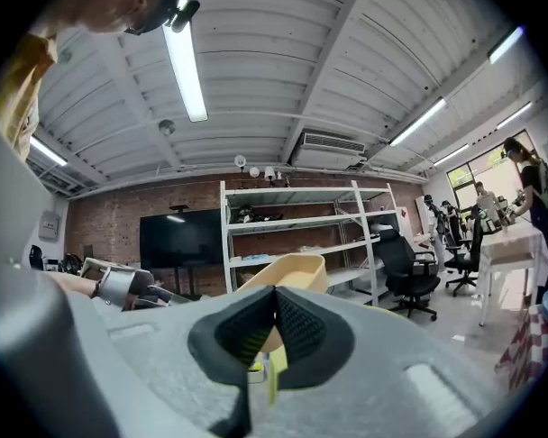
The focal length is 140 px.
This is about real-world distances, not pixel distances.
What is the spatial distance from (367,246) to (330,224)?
2.829 ft

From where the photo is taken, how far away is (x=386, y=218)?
2.483 meters

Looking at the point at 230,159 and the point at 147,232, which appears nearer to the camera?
the point at 147,232

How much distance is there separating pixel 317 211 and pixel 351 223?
0.842 m

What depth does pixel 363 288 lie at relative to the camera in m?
2.082

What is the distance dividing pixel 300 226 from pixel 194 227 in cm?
170.5

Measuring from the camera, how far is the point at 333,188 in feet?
6.622

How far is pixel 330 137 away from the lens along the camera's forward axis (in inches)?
80.17

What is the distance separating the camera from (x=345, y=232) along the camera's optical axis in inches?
103.01

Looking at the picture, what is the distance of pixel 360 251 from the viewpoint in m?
2.590

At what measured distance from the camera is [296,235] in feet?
8.045

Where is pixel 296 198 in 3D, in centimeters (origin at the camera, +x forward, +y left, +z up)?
(229.5, -39.2, 34.6)

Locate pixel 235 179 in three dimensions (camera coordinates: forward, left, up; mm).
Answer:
(2483, 725, 747)

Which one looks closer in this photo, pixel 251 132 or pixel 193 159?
pixel 251 132

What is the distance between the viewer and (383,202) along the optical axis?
304.2 centimetres

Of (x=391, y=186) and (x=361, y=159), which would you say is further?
(x=391, y=186)

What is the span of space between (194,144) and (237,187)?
1.131m
